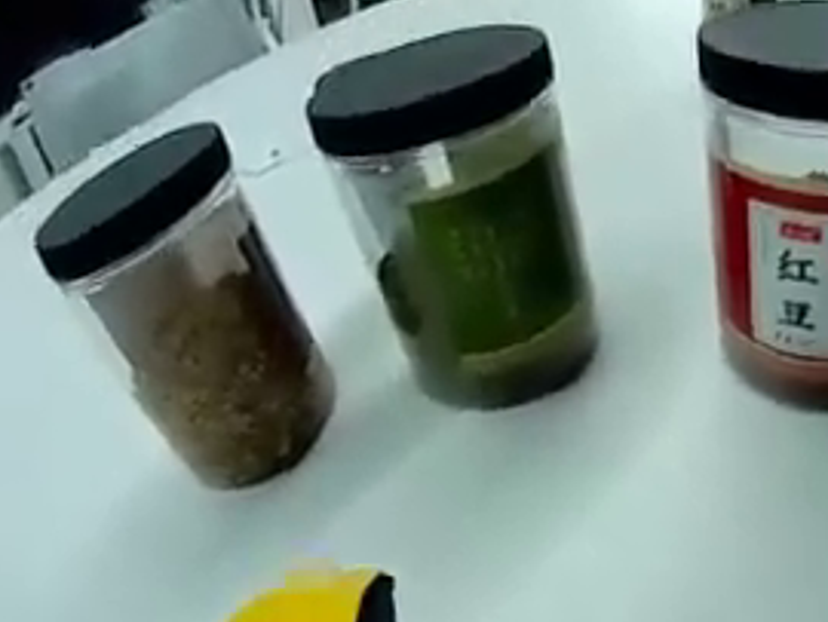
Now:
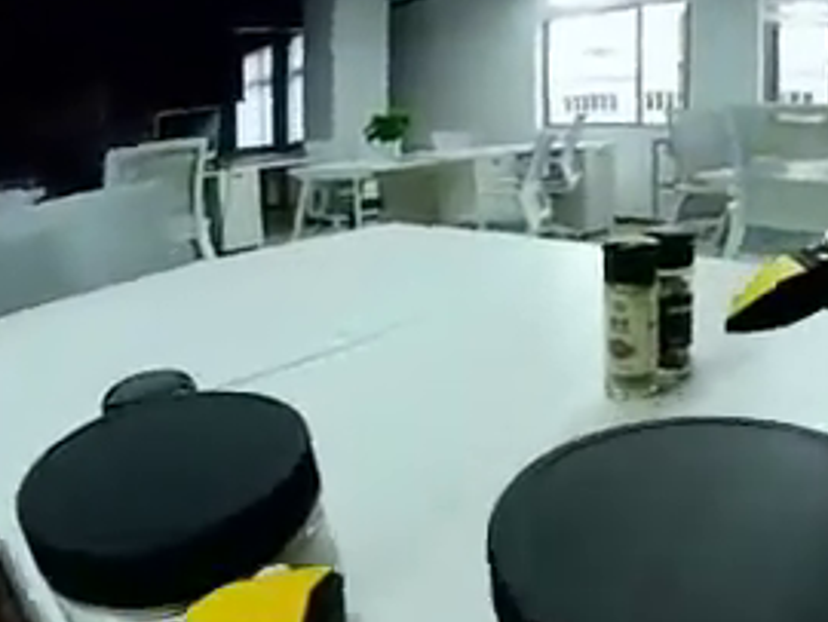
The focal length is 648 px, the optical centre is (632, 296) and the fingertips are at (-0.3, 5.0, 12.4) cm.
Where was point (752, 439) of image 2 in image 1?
out of view
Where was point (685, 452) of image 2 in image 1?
[810, 4]
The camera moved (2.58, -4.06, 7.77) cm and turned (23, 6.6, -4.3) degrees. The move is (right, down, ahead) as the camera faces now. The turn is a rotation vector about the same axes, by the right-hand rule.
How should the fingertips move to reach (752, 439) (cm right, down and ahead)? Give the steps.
Match in image 1: out of view, so can't triangulate
Depth by eye ≈ 13.8 cm
Right of the camera ≈ 2.6 cm
Down from the camera ≈ 3.2 cm
Offset = (right, down, depth) - fingertips = (2.6, 3.2, 13.8) - (-0.3, 5.0, 12.4) = (2.9, -1.8, 1.4) cm
Is that point where the fingertips would close? no
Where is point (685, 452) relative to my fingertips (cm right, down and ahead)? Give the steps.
Match in image 1: (810, 4)
Lens distortion: too large to triangulate
Depth by eye ≈ 13.3 cm
Right of the camera = (x - centre x) × depth / focal length = (685 - 632) × 13.3 / 648 = 1.1 cm
Down from the camera = (y - centre y) × depth / focal length = (452 - 296) × 13.3 / 648 = 3.2 cm
Offset = (right, down, depth) - fingertips = (1.1, 3.2, 13.3) - (-0.3, 5.0, 12.4) = (1.4, -1.8, 0.9) cm
Is that point where the fingertips would close? maybe
